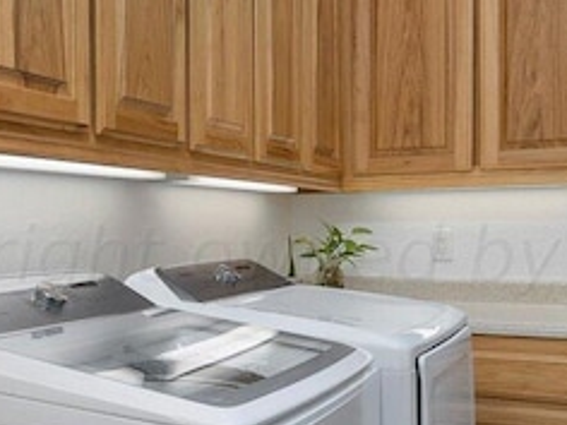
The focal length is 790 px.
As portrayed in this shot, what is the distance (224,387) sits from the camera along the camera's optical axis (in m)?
1.23

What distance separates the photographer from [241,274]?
7.83 ft

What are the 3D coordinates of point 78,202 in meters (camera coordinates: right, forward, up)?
(-0.56, 2.06, 0.03)

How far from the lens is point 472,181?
122 inches

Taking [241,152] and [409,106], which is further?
[409,106]

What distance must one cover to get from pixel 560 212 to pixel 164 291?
1847 millimetres

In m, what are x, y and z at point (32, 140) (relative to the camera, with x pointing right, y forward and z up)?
(-0.48, 1.45, 0.14)

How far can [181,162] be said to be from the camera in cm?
198

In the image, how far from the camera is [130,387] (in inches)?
44.9

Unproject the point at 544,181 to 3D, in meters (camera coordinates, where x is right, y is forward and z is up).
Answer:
(0.89, 3.04, 0.10)

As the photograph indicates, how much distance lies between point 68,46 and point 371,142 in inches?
72.0

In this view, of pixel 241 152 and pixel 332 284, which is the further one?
pixel 332 284

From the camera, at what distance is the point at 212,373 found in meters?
1.31

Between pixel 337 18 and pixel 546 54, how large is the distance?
0.74 metres

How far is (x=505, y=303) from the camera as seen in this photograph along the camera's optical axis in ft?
10.8

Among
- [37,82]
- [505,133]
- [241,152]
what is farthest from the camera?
[505,133]

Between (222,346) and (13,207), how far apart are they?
66cm

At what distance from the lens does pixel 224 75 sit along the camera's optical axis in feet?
7.17

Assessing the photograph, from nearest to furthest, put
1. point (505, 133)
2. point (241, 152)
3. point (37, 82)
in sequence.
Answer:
point (37, 82) < point (241, 152) < point (505, 133)

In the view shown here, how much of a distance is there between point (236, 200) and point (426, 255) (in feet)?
2.95

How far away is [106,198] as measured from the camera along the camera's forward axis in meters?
2.19

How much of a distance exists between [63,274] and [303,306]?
2.21ft
